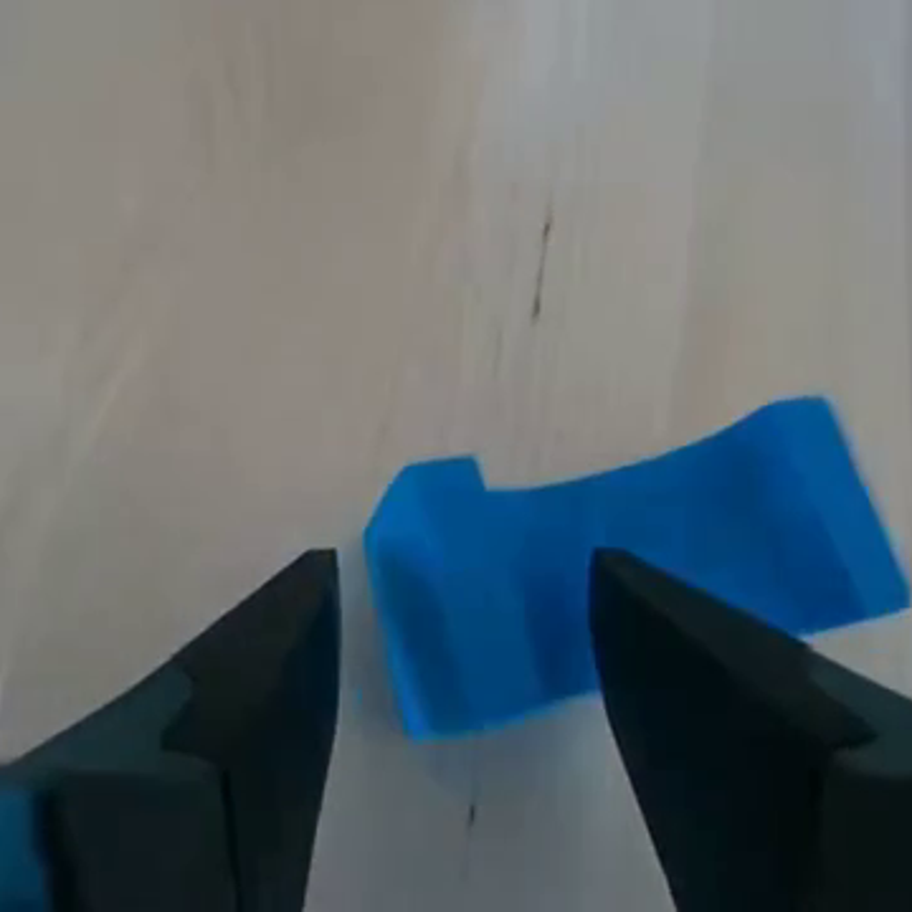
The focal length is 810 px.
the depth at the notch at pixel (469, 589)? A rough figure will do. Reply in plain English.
Maybe 11 centimeters.
